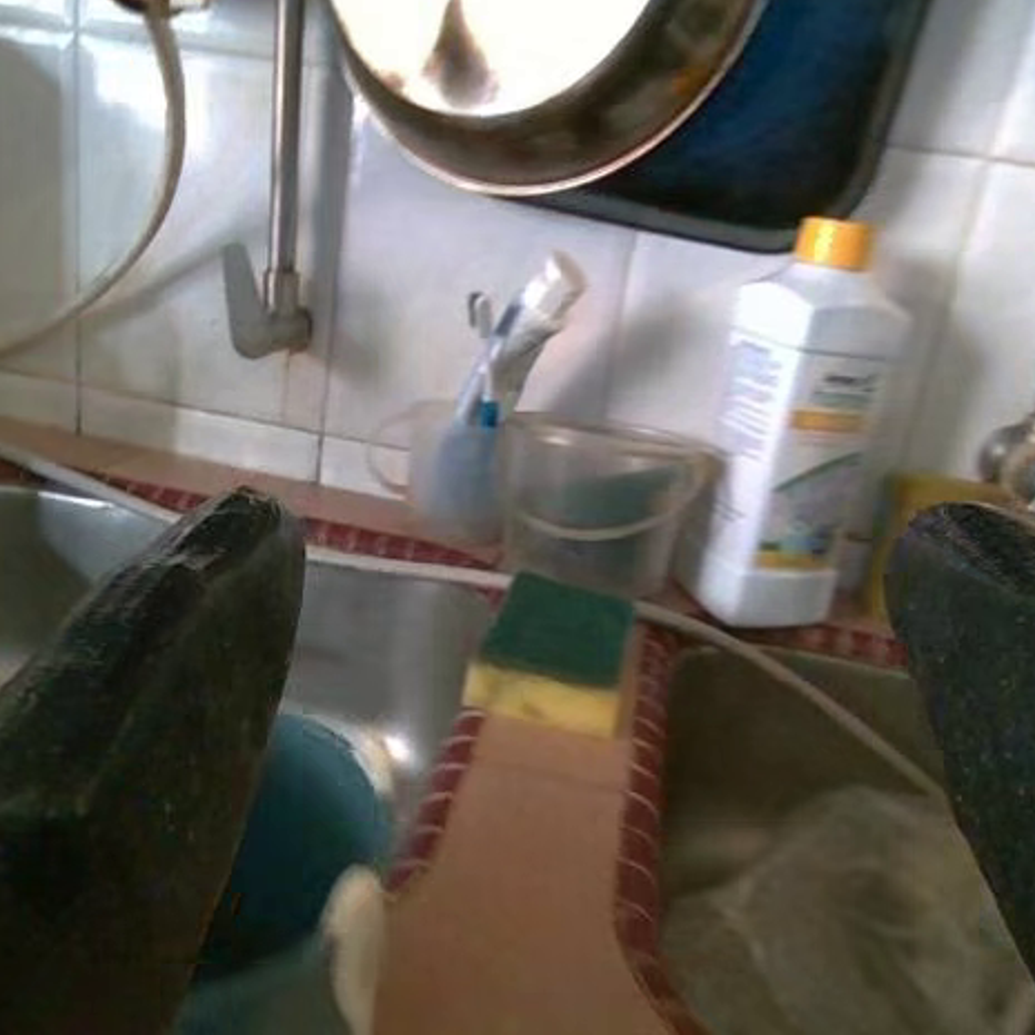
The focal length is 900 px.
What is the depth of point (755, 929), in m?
0.414
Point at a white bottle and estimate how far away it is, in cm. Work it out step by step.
Position in the image: (815, 332)
Edges: (728, 624), (839, 221)
Apparent size = √((839 − 728)² + (624 − 221)²) = 418 px
Real size ≈ 22.8 cm
Depth = focal length × real size / apparent size = 900 × 22.8 / 418 = 49.1 cm
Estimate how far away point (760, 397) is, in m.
0.489
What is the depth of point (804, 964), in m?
0.420
